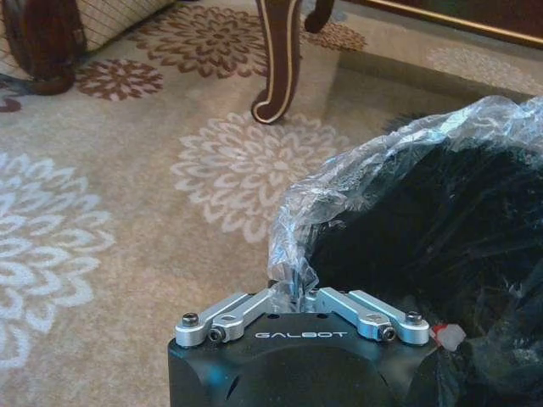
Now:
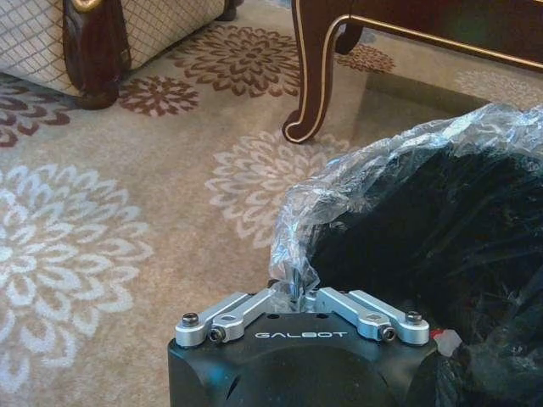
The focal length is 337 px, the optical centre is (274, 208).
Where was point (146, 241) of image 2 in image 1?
[107, 230]
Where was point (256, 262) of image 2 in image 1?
[225, 246]
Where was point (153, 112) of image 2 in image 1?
[113, 96]
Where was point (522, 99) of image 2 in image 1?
[493, 75]
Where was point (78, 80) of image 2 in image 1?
[26, 62]
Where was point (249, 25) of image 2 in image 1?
[217, 4]
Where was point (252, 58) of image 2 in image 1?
[219, 39]
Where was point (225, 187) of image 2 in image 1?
[191, 171]
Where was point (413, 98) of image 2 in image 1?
[386, 76]
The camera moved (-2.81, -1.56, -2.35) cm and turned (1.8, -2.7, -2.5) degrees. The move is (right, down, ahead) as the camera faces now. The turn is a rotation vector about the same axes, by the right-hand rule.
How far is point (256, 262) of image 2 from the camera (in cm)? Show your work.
In image 1: (225, 246)
Lens distortion: small
Corrected for the turn = (225, 246) rotated by (-1.8, 2.7, 2.5) degrees = (239, 255)
Parallax in x = 239 − 256 = -17 px
Pixels from centre = 239 − 274 = -35 px
Depth = (focal length × move right − pixels from centre × move ahead) / parallax = (337 × (-2.81) − (-35) × (-2.35)) / (-17) = (-946.97 − 82.25) / (-17) = -1029.22 / (-17) = 60.5 cm
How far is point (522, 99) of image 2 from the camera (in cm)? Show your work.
In image 1: (493, 75)
Lens distortion: small
Corrected for the turn = (493, 75) rotated by (-1.8, 2.7, 2.5) degrees = (519, 93)
Parallax in y = 93 − 99 = -6 px, too small to triangulate
Depth by eye ≈ 131.7 cm
